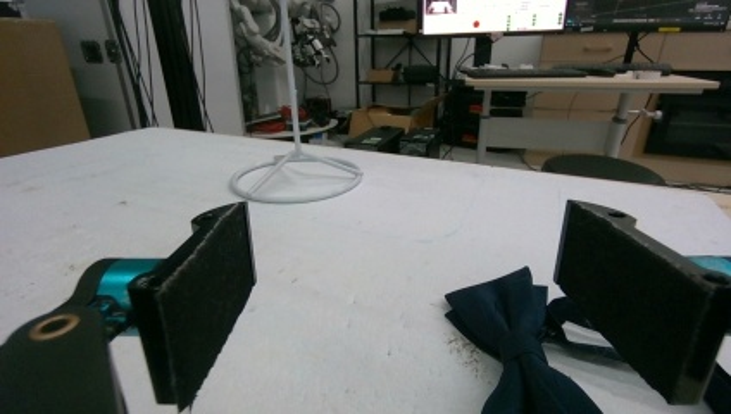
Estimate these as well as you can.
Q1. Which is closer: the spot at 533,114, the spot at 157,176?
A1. the spot at 157,176

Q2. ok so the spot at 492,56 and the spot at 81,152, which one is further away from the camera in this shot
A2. the spot at 492,56

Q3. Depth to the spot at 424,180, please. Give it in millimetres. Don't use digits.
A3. three hundred ninety-three millimetres

